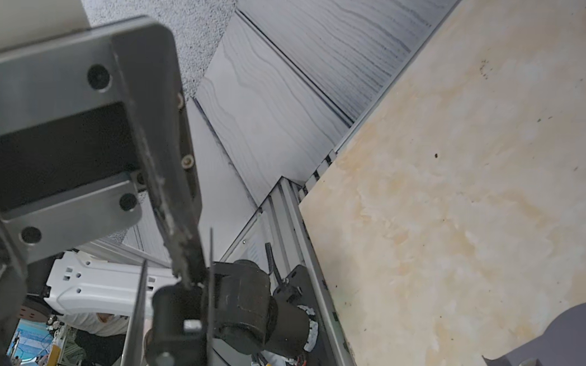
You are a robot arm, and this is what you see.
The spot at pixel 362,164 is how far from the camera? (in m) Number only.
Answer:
0.533
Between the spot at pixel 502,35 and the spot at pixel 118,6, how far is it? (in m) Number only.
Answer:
0.443
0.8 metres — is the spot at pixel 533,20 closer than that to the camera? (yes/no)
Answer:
Yes
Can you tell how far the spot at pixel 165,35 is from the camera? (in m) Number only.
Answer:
0.108
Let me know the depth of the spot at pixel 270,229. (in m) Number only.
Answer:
0.636
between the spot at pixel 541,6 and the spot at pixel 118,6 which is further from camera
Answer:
spot at pixel 118,6
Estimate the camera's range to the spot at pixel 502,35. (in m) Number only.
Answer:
0.452
